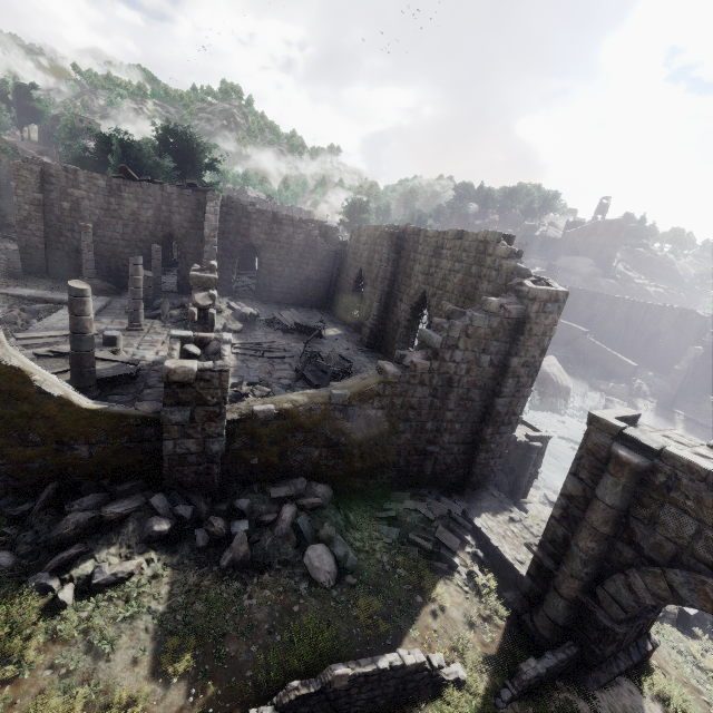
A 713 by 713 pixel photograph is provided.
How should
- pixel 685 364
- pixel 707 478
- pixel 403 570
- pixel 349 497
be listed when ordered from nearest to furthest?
pixel 707 478 < pixel 403 570 < pixel 349 497 < pixel 685 364

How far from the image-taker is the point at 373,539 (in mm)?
9930

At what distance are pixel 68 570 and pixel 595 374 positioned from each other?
142 feet

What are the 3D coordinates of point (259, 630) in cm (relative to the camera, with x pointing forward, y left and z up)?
(686, 188, -527)

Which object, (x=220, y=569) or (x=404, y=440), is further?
(x=404, y=440)

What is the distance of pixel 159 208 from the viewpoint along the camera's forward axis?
920 inches

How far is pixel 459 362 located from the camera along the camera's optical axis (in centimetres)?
1098

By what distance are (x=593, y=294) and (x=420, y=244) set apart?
42.4m

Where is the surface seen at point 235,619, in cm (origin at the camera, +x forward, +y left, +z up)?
(687, 233, -508)

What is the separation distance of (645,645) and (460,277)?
11944mm

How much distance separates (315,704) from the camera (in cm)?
560

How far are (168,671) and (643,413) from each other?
38.3 metres

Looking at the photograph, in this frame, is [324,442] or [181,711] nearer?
[181,711]

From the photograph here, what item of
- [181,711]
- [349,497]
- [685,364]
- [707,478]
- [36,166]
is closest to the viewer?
[181,711]

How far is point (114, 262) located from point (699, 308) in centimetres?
8919

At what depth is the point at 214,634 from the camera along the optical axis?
21.5 ft

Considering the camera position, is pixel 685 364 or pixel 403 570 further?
pixel 685 364

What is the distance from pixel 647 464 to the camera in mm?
6773

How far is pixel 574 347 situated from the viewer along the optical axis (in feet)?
134

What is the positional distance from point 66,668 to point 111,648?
0.59 m

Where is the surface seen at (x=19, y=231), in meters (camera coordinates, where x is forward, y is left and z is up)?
(21.11, 19.95, 7.42)

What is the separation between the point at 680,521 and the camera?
6.44 m

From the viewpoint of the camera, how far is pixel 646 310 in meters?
42.6
